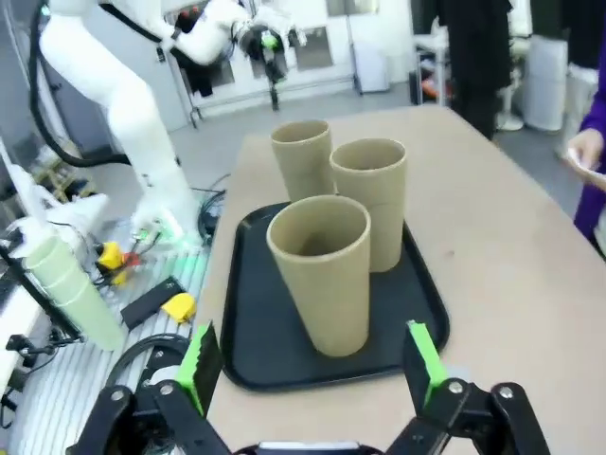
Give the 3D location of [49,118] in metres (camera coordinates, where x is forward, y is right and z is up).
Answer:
(2.773, -2.745, 1.245)

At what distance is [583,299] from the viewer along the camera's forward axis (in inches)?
12.96

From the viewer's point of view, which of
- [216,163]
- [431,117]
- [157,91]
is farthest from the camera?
[157,91]

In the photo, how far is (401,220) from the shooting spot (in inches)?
15.71

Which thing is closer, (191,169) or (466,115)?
(466,115)

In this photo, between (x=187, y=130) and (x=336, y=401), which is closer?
(x=336, y=401)

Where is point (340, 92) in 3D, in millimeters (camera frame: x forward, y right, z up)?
(3965, 400, 1764)

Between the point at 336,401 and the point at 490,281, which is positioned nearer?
the point at 336,401

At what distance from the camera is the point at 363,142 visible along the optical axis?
40.2 centimetres

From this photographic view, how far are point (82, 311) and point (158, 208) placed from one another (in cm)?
33.4

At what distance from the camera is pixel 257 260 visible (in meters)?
0.502

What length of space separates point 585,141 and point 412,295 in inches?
16.37

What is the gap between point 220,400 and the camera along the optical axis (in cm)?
33.7

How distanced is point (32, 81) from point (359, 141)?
2.377 ft

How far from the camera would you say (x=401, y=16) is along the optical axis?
340.2cm

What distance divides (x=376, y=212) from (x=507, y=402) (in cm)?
30.3

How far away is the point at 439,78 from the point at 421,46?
549mm

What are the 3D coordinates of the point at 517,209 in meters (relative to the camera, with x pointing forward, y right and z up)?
(0.485, 0.339, 0.042)

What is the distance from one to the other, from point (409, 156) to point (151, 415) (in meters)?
0.675

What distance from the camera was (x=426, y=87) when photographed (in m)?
2.910

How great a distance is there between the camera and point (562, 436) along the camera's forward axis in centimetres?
22.0

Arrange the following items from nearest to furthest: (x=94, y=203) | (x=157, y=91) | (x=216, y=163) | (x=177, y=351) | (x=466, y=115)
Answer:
(x=177, y=351)
(x=94, y=203)
(x=466, y=115)
(x=216, y=163)
(x=157, y=91)

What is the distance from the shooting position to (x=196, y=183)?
271.1 cm
